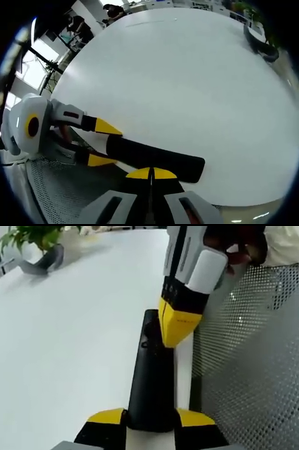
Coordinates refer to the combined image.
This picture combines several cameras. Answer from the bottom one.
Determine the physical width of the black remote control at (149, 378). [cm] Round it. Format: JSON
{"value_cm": 4}
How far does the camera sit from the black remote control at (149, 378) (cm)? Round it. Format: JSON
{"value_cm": 14}
